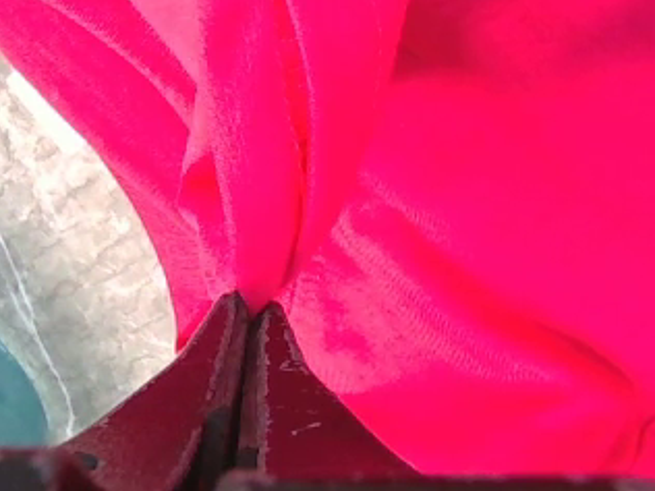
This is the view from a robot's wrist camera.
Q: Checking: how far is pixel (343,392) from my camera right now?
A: 230 millimeters
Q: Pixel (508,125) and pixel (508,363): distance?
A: 61 millimeters
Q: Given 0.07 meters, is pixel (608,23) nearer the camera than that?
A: No
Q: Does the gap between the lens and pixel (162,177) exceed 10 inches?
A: No
